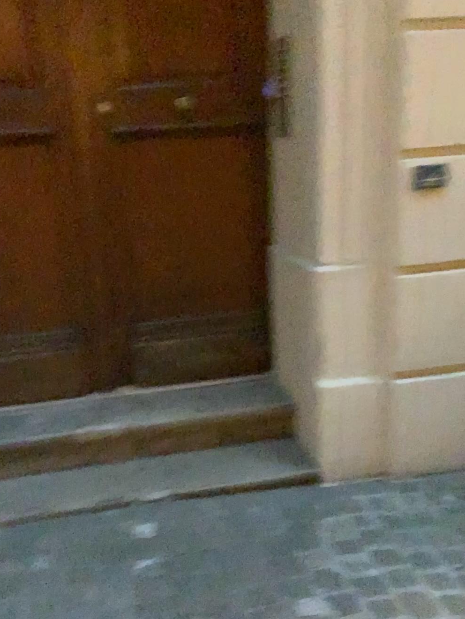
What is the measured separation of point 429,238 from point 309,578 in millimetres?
1172

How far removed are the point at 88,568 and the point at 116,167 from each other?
1.44 meters

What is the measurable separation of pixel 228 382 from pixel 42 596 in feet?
4.05

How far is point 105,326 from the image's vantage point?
294 cm

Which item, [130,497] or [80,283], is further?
[80,283]

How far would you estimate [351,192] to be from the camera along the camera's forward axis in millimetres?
2482

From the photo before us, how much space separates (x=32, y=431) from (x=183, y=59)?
1474 mm

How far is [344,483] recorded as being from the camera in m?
2.68

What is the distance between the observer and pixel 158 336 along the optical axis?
9.83 ft

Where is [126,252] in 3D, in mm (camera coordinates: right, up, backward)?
(-408, 221, -2896)

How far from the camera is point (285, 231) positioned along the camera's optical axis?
278 cm

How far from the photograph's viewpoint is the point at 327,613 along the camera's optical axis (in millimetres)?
1988

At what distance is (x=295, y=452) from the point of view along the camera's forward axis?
281 cm

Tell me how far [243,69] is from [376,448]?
4.86 ft

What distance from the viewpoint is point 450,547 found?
7.51ft

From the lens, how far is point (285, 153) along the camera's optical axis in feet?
9.10

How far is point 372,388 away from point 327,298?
38 cm

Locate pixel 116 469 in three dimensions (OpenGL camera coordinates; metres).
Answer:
(-0.42, -0.58, -2.70)

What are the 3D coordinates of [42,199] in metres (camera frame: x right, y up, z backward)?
(-0.70, 0.41, -2.76)
